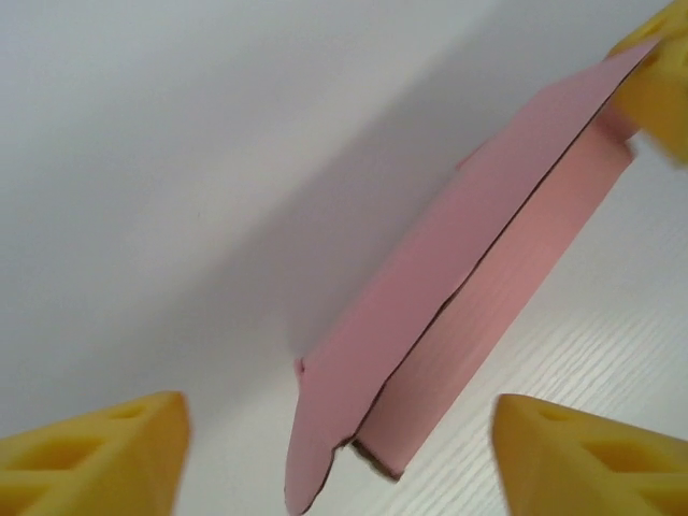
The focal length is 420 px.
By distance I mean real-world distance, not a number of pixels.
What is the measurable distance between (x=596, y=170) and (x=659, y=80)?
36 millimetres

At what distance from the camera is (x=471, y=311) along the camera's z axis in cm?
14.9

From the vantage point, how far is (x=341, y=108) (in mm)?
274

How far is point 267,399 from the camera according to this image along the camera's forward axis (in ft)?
0.808

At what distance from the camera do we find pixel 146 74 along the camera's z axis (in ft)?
0.918

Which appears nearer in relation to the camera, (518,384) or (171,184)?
(518,384)

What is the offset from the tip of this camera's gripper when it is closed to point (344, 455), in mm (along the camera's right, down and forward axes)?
(0, 77, 144)

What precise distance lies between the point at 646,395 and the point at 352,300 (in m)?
0.176

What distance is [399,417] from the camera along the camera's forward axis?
5.71 inches

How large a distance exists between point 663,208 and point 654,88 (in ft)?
0.533

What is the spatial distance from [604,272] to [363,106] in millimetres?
179

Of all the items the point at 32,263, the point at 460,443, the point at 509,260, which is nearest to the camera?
the point at 509,260

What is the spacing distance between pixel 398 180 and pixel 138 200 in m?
0.166

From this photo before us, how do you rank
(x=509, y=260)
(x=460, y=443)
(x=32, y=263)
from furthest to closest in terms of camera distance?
1. (x=32, y=263)
2. (x=460, y=443)
3. (x=509, y=260)

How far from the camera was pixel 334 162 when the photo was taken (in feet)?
0.880

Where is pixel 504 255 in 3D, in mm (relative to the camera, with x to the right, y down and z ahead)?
(59, -1, 151)

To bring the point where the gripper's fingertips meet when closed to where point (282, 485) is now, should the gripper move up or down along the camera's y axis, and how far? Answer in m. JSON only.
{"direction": "down", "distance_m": 0.094}

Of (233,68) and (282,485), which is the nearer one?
(282,485)

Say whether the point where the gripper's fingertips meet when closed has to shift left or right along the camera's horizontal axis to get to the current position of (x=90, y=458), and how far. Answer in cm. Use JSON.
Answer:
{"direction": "left", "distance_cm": 4.1}

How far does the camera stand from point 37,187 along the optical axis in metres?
0.269

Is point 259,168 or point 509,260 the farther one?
point 259,168

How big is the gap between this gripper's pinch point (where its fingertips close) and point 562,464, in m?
0.043

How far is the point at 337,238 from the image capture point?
0.261 meters

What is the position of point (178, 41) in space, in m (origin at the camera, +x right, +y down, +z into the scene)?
(-0.109, -0.147, 0.283)

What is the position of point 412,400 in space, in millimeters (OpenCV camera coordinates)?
(25, 49, 146)

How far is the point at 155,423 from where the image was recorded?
0.258 ft

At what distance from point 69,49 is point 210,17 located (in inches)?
3.86
